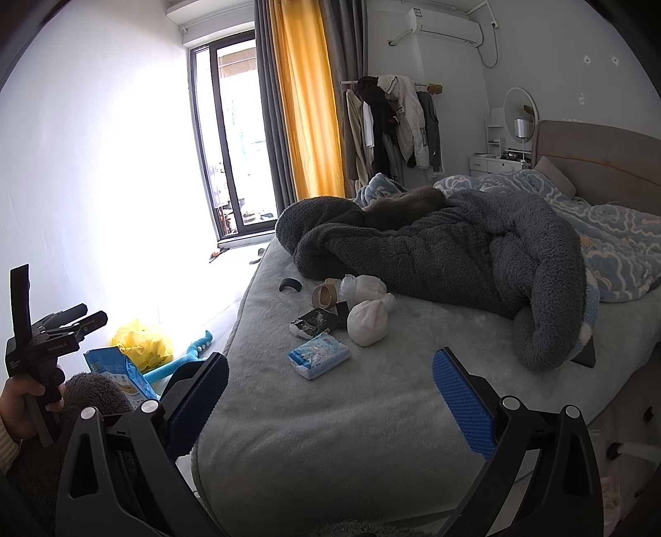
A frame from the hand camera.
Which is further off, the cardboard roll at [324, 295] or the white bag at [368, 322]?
the cardboard roll
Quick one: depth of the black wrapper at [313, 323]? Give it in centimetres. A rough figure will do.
40 cm
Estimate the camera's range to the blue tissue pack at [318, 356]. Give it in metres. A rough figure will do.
0.33 m
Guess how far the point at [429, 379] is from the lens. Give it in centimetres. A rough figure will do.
29 cm
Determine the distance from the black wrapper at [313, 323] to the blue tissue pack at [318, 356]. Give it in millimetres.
81 mm
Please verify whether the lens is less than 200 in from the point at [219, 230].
yes
